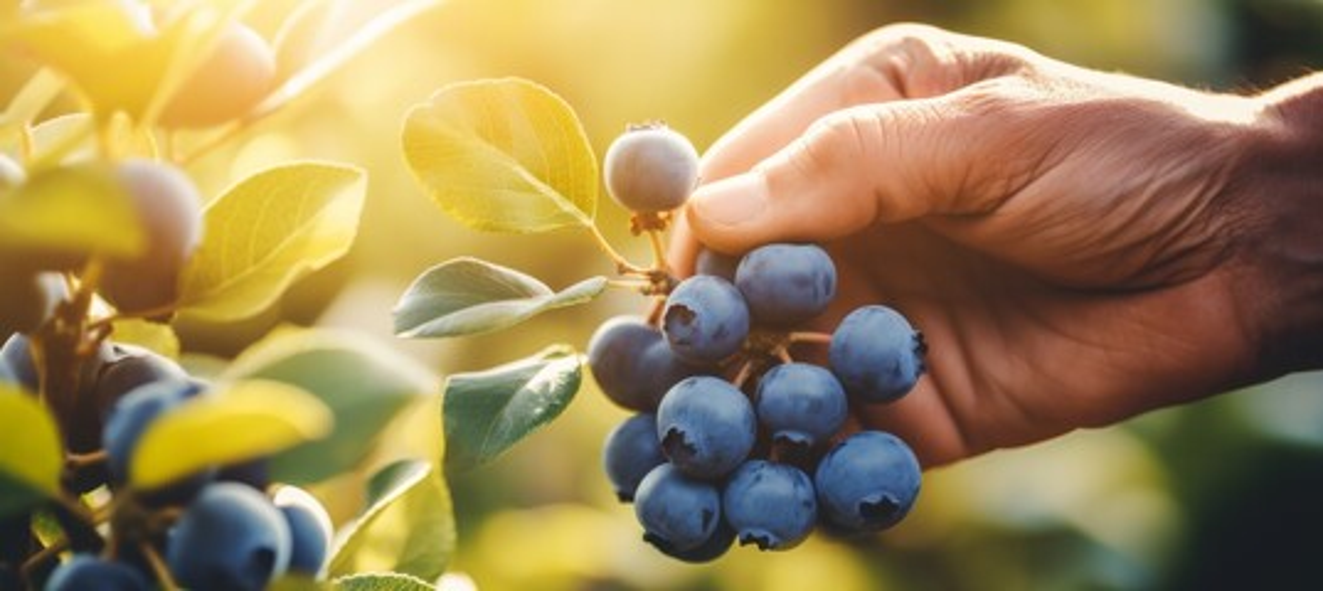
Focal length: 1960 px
| distance camera to pixel 50,385 (mm) | 285 |
| the green leaf at 479,299 depth (from camera) (mm) | 349 |
| the single blueberry at 705,427 camera depth (mm) | 351 |
| measured depth of the blueberry cluster at 755,410 (mm) | 367 |
| camera-to-pixel 673,180 distance (mm) | 375 |
| measured depth of pixel 705,400 (mm) | 353 |
| distance camera to pixel 1003,355 (mm) | 540 |
| the blueberry cluster at 755,410 distance from the green leaf at 479,299 (mm) | 57 |
